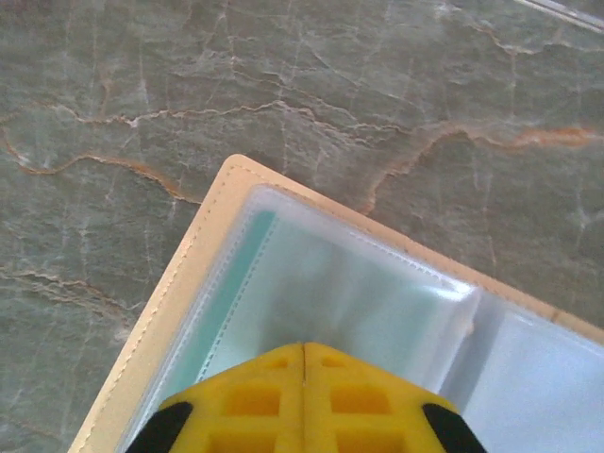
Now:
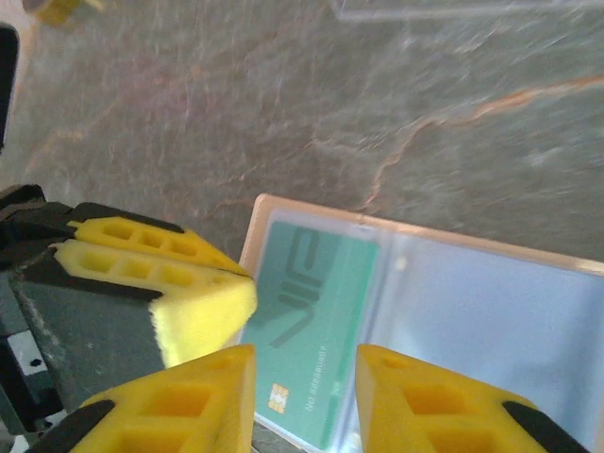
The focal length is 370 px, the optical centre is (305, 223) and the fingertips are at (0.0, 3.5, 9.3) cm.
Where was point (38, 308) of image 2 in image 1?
out of view
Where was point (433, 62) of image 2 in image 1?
[477, 50]
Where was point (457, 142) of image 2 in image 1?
[492, 169]
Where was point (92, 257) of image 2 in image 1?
out of view
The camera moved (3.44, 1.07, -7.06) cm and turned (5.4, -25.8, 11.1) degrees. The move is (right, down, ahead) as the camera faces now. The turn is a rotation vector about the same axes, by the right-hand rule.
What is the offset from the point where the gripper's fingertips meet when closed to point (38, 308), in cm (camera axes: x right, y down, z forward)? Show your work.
Same point in image 1: out of view, so can't triangulate
Estimated depth ≈ 9.8 cm
Right of the camera = (x − centre x) × depth ÷ focal length = (38 − 305) × 9.8 ÷ 370 = -7.1 cm
Down from the camera = (y − centre y) × depth ÷ focal length = (308 − 223) × 9.8 ÷ 370 = 2.3 cm
Offset = (right, down, depth) − fingertips = (-7.1, 2.3, 9.8) − (0.0, 3.5, 9.3) = (-7.1, -1.2, 0.5) cm
Would closing now pinch that exact spot? no
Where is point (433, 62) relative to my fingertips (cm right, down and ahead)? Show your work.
Same point in image 1: (477, 50)
Lens distortion: small
Without the rotation = (477, 50) rotated by (-5.4, 25.8, -11.1) degrees = (681, -22)
Disparity in x = 681 − 433 = 248 px
Pixels from centre = 681 − 305 = 376 px
Depth = (focal length × move right − pixels from centre × move ahead) ÷ disparity = (370 × 3.44 − 376 × (-7.06)) ÷ 248 = (1272.8 − (-2654.56)) ÷ 248 = 3927.36 ÷ 248 = 15.8 cm
Right of the camera = (x − centre x) × depth ÷ focal length = (433 − 305) × 15.8 ÷ 370 = 5.5 cm
Down from the camera = (y − centre y) × depth ÷ focal length = (62 − 223) × 15.8 ÷ 370 = -6.9 cm
Offset = (right, down, depth) − fingertips = (5.5, -6.9, 15.8) − (0.0, 3.5, 9.3) = (5.5, -10.4, 6.5) cm
Would closing now pinch that exact spot? no
